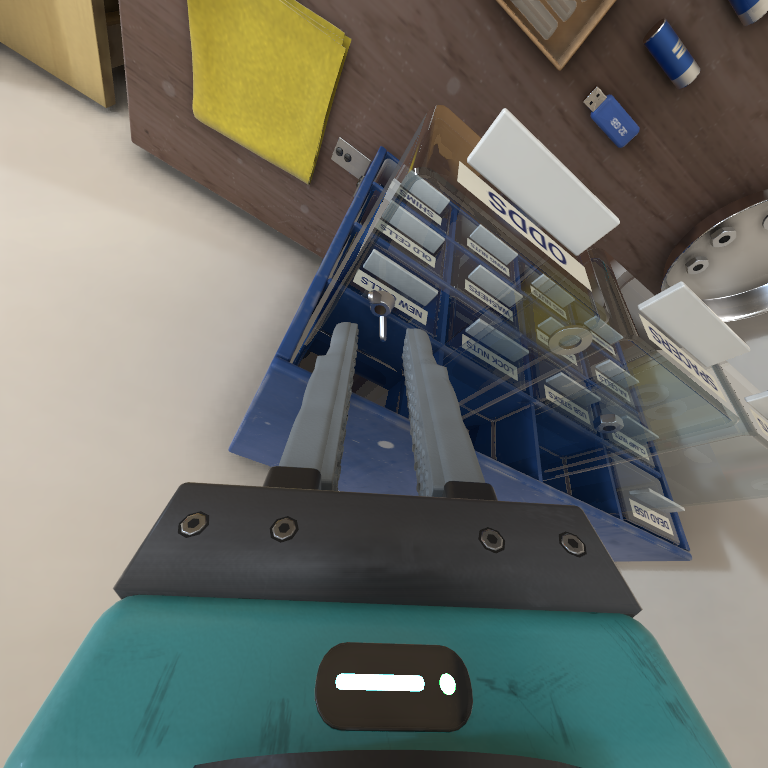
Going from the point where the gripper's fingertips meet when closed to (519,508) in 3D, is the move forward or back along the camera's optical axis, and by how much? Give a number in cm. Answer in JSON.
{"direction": "back", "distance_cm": 10.3}

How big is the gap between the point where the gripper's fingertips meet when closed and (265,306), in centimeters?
27.2

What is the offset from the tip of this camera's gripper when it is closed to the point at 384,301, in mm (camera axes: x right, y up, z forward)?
(2, 27, 25)

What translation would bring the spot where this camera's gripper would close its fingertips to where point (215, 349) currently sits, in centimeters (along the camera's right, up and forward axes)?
(-17.4, 1.3, 16.6)

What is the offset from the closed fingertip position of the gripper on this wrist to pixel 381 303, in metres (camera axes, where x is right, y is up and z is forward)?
(0.000, 0.026, 0.025)

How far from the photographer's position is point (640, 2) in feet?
0.759

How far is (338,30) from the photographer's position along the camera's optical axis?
268 mm

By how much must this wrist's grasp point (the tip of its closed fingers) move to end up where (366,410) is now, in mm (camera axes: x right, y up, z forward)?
(-8, -38, 10)

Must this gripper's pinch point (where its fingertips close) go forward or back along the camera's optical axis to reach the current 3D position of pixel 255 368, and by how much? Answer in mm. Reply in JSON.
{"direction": "forward", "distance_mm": 179}

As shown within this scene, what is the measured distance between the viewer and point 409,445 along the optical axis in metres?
0.201

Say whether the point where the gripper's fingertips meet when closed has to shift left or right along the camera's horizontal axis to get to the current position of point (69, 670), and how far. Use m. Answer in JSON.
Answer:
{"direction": "left", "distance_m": 0.036}

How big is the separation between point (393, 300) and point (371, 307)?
0.57 inches

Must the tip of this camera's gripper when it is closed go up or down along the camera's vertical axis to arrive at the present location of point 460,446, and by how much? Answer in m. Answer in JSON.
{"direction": "down", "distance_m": 0.041}

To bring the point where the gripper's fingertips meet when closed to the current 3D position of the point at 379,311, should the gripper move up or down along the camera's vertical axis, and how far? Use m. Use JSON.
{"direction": "up", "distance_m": 0.023}

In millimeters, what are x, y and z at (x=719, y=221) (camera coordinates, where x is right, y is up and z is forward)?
(317, 154, 300)

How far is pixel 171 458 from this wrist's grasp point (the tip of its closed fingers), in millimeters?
226

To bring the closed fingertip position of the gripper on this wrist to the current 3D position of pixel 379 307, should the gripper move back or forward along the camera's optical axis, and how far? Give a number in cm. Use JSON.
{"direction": "forward", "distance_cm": 3.6}

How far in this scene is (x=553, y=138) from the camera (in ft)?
0.989

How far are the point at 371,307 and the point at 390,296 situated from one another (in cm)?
1.3

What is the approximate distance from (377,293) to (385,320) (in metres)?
0.022
